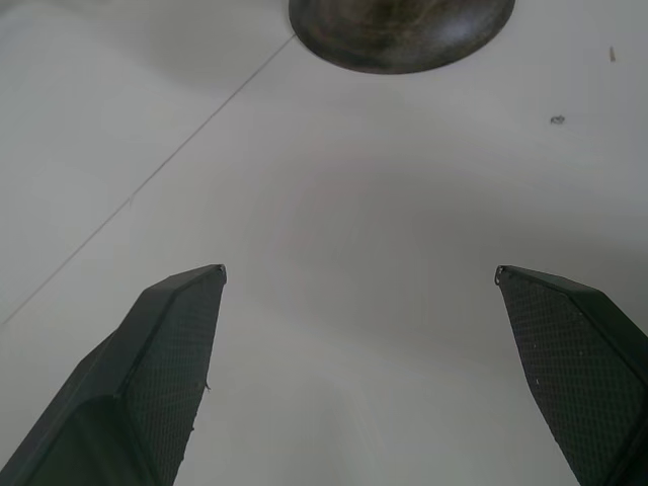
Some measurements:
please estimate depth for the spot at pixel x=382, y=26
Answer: 27.9 cm.
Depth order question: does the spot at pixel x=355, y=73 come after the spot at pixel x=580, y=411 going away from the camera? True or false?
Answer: True.
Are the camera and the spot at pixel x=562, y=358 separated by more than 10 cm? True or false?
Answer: False.
